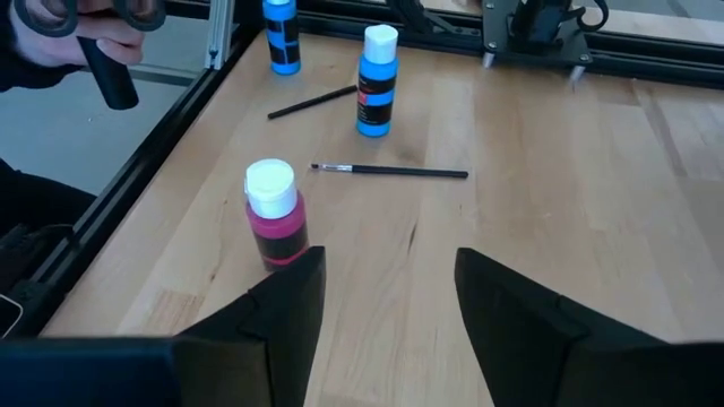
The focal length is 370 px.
(1) What distance separates the surface at (275, 373) from the camera? Reply in plain English.
Solution: It's 0.063 m away.
(2) Where along the depth axis is the surface at (283, 336), counting from the camera? Reply in plain English.
Solution: About 0.067 m.
(3) What's the camera's distance to the surface at (576, 75)? Reply in plain English.
Solution: That's 0.435 m.
(4) Compute the depth of the surface at (28, 169) in camera coordinates. Reply in plain English.
Solution: Roughly 1.392 m from the viewpoint.
(5) I'm trying to figure out if the surface at (344, 92) or the surface at (447, 210) is closer to the camera. Which? Reply in plain English.
Solution: The surface at (447, 210) is closest.
